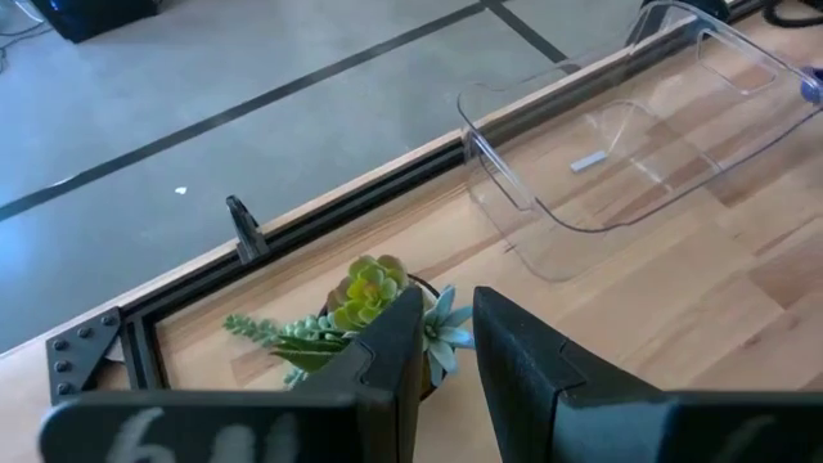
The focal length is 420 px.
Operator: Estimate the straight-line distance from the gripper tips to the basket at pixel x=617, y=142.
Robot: 40.8 cm.
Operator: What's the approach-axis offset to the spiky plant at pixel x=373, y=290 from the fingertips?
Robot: 16.3 cm.
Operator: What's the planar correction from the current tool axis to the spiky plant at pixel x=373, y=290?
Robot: 3.9 cm to the left / 8.0 cm down.
